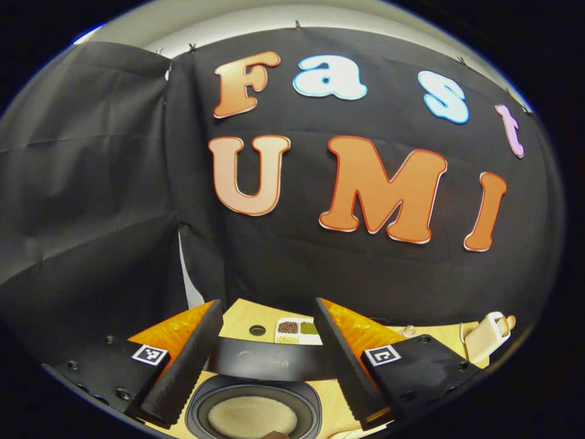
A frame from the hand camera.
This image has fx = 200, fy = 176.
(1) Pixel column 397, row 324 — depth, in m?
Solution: It's 0.636 m away.
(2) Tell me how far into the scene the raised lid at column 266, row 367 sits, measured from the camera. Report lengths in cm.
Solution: Roughly 10.5 cm from the viewpoint.
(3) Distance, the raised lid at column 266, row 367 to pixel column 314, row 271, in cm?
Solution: ~59.2 cm
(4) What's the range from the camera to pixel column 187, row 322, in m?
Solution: Roughly 0.094 m.
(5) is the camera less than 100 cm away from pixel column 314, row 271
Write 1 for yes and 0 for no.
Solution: 1
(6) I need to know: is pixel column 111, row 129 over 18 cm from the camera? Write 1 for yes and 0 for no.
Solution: 1
